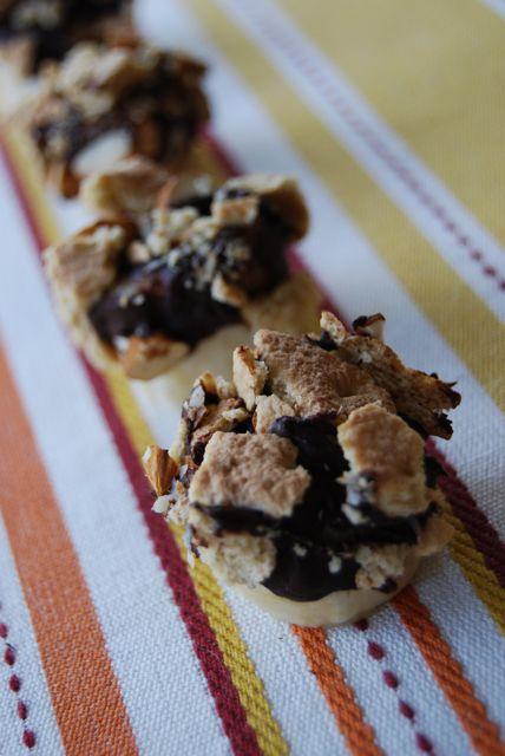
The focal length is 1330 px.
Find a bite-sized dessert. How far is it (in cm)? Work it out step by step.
Position in the image: (309, 473)
Edges: (246, 595), (382, 319)
Size in the image = √((382 - 246)² + (595 - 319)²) = 308 px
Actual size ≈ 4.3 cm
Depth = focal length · actual size / size in the image = 1330 · 4.3 / 308 = 18.6 cm
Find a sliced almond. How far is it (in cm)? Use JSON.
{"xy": [158, 469], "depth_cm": 19.8}
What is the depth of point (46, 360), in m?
0.273
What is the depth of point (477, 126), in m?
0.269
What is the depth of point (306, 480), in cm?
18.3
